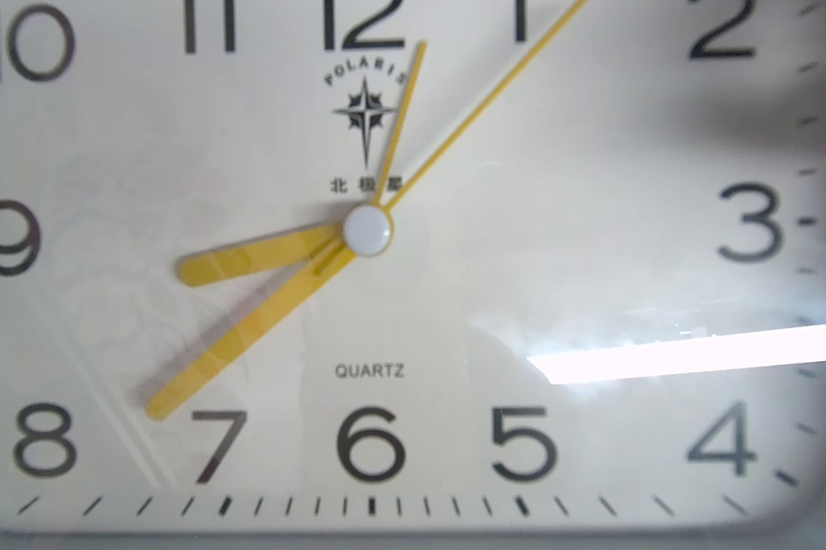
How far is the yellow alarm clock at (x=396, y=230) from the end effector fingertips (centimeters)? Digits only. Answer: 6.2
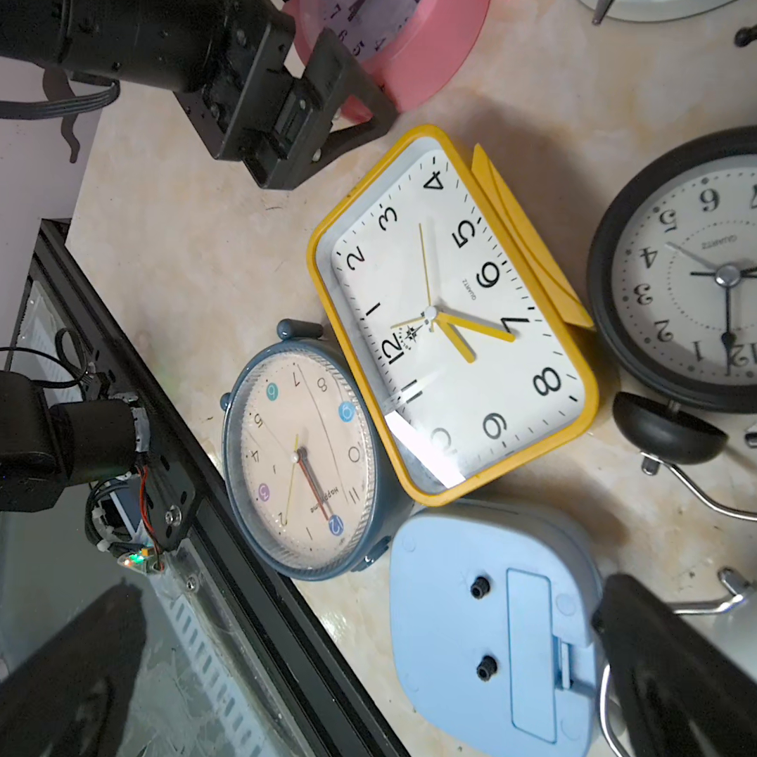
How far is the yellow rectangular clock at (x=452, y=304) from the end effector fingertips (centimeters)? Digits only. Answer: 14.5
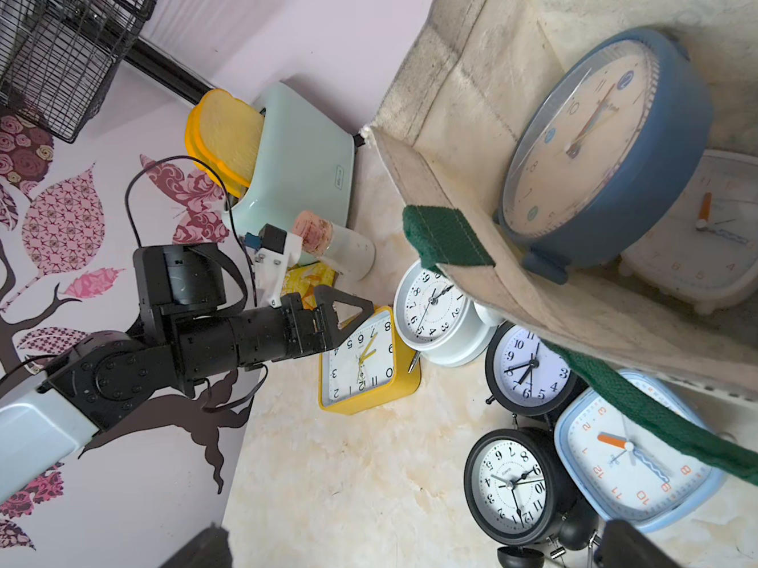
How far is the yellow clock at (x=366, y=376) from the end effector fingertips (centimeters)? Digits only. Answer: 39.8
